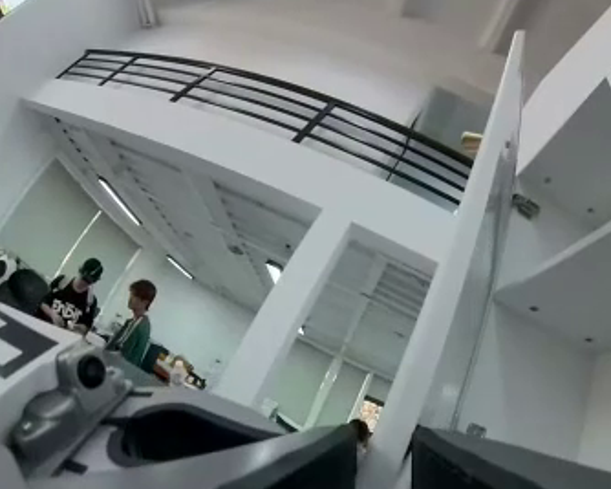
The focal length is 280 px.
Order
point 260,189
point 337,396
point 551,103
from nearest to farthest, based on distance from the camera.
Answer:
point 551,103
point 260,189
point 337,396

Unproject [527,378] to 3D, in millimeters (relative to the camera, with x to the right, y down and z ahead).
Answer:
(318, 191, 284)

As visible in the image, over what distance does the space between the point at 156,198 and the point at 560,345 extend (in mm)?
4606

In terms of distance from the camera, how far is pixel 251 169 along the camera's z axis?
2.06m

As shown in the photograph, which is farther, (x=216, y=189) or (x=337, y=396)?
(x=337, y=396)

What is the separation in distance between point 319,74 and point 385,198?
213.4 cm

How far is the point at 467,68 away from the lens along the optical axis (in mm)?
2765

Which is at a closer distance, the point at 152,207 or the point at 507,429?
the point at 507,429

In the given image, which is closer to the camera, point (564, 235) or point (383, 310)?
point (564, 235)

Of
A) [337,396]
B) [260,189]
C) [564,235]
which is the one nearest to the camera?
[564,235]

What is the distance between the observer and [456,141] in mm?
3101

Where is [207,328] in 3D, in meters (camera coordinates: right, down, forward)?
(-2.194, 1.758, 5.998)

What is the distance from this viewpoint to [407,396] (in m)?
0.10

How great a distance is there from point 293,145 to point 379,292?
1552 mm

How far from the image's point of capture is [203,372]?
5.58 meters

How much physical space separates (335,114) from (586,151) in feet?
8.19

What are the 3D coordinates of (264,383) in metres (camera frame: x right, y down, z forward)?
(-0.242, 0.705, 1.355)

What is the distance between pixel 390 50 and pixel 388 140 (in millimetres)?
1598

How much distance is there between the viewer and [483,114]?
269.5 cm

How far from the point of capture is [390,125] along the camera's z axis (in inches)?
97.29

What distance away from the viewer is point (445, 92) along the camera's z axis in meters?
2.82

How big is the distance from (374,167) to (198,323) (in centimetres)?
526.8

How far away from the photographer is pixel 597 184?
1.161ft
